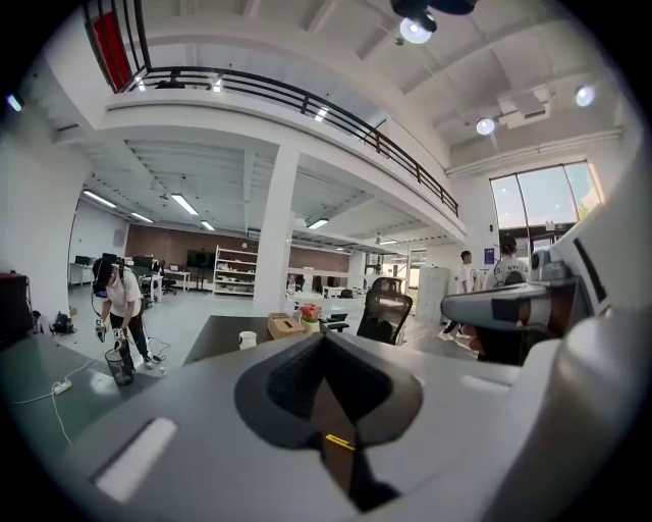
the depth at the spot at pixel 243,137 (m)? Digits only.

1.09

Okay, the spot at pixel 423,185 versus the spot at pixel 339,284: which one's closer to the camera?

spot at pixel 423,185

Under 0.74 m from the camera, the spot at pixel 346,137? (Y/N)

N

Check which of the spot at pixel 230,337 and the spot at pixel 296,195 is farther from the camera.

spot at pixel 296,195

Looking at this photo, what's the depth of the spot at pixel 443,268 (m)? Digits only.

3.98

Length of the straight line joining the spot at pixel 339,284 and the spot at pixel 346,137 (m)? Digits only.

5.18

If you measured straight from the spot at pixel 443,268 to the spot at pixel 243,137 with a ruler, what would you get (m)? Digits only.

5.41

